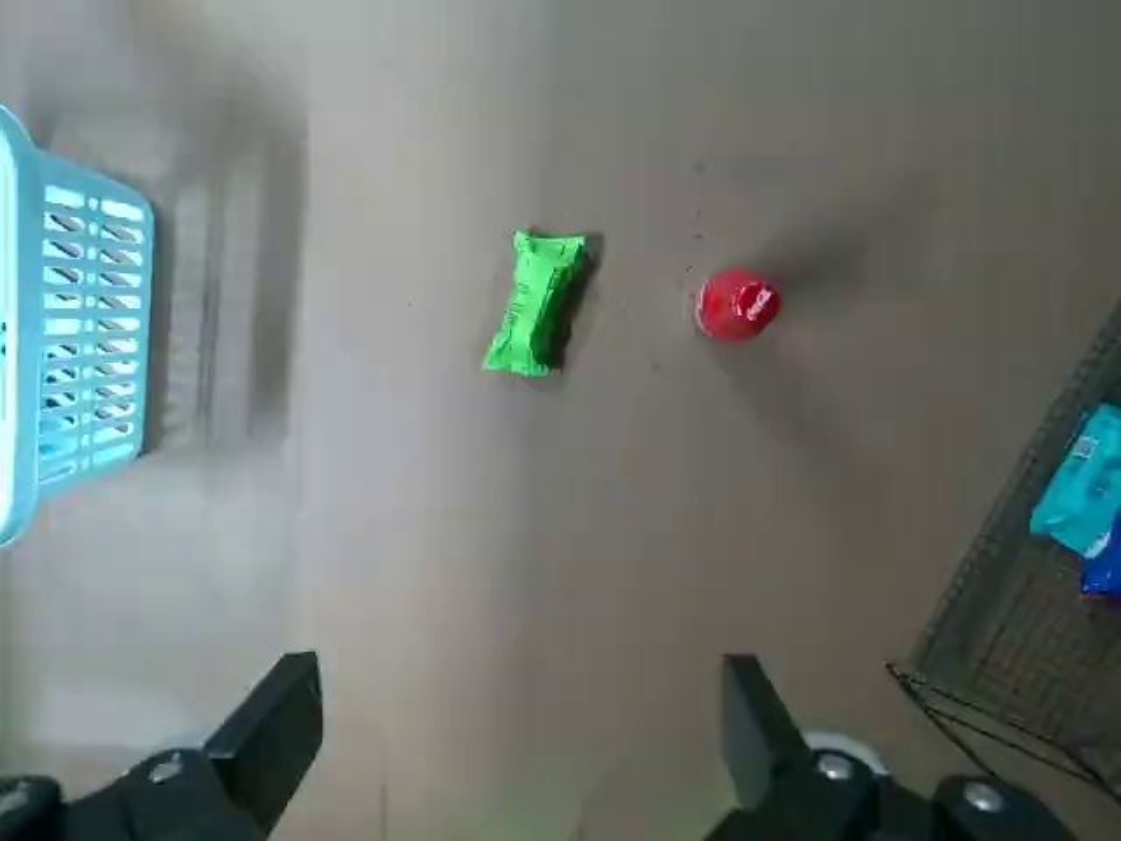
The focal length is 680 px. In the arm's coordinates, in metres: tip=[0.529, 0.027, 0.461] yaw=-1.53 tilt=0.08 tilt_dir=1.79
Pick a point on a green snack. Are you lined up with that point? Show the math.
Green snack: pixel (547, 261)
Going straight down, the gripper lands at: (597, 417)
Offset right in the picture: about -0.040 m
Offset up in the picture: about 0.133 m
Picture right, in the arm's axes = (cos(yaw), sin(yaw)) = (cos(-1.53), sin(-1.53)) = (0.041, -0.999)
Picture up, in the arm's axes = (-sin(yaw), cos(yaw)) = (0.999, 0.041)
Move = offset right * picture right + offset up * picture up = -0.040 * (0.041, -0.999) + 0.133 * (0.999, 0.041) = (0.131, 0.045) m
Target = tip + move = (0.529, 0.027) + (0.131, 0.045) = (0.660, 0.072) m
Length of the move = sqrt(0.131^2 + 0.045^2) = 0.139 m
Lined up (within 0.02 m)? 0.139 >= 0.02, so no
